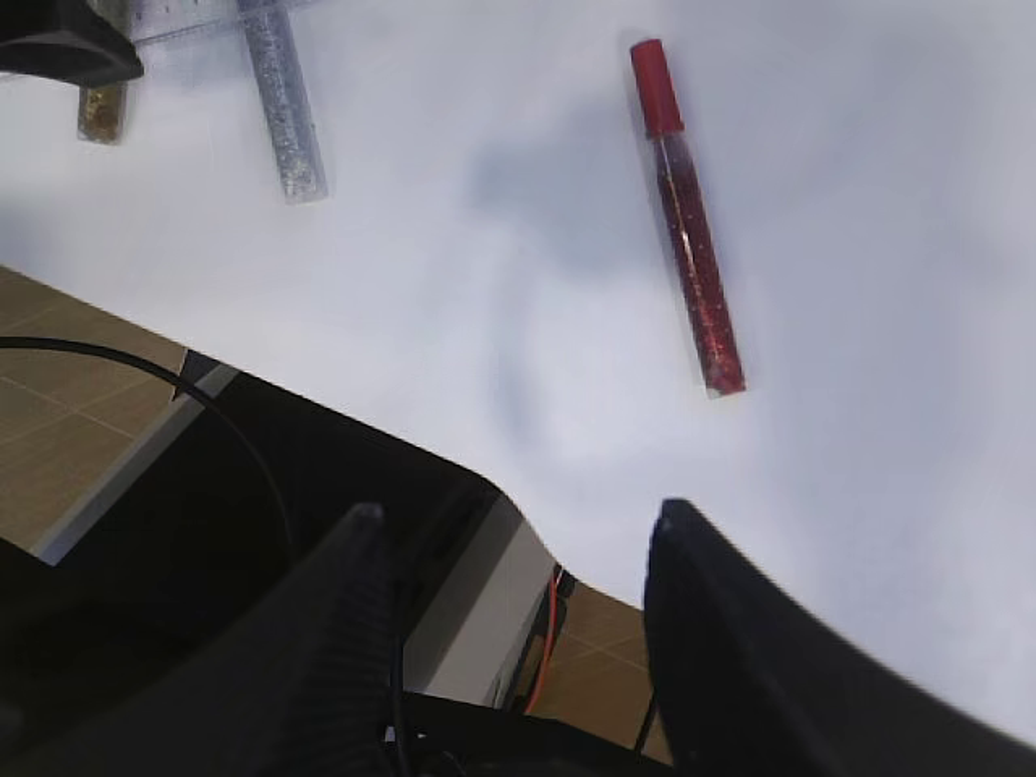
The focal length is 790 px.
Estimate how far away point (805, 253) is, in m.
0.29
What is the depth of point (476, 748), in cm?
32.0
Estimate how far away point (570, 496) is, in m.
0.32
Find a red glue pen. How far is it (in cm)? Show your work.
Location: (688, 227)
Edge pixels: (643, 40), (726, 393)
Apparent size = sqrt((726 - 643)**2 + (393 - 40)**2) = 363 px
Physical size ~ 12.9 cm
Depth = focal length * physical size / apparent size = 790 * 12.9 / 363 = 28.1 cm
